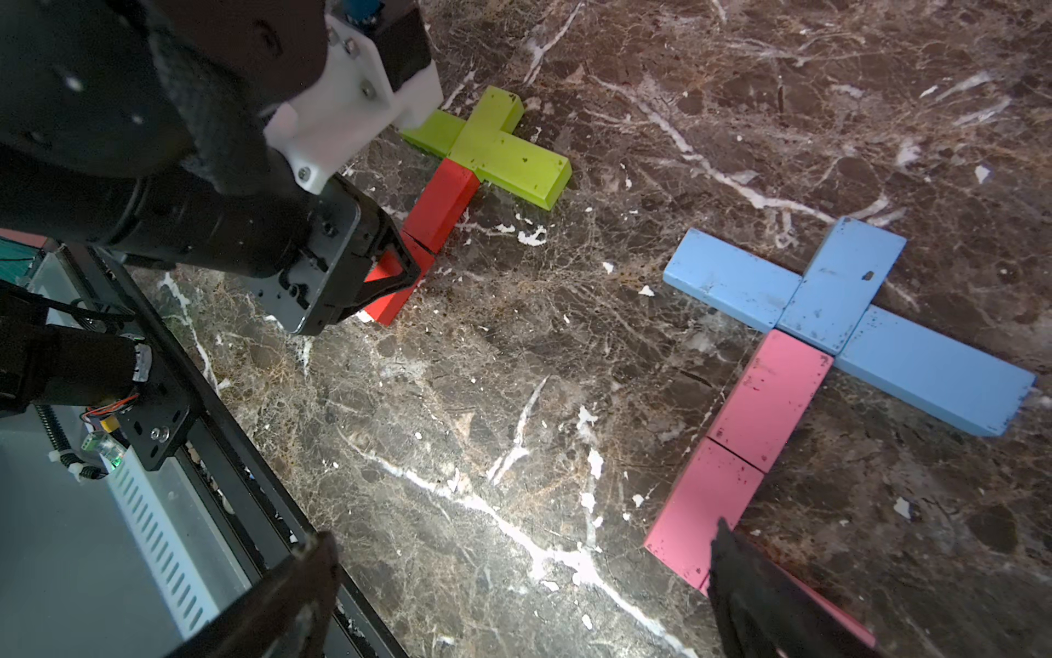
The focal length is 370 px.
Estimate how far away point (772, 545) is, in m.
0.179
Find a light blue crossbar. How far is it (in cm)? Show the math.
Position in the image: (842, 286)
Endpoints: (835, 354), (893, 235)
Size in pixels = sqrt((893 - 835)**2 + (354 - 235)**2) = 132 px
Physical size ~ 6.1 cm
Depth = focal length * physical size / size in pixels = 370 * 6.1 / 132 = 17.1 cm
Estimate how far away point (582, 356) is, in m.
0.228
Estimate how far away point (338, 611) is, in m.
0.250
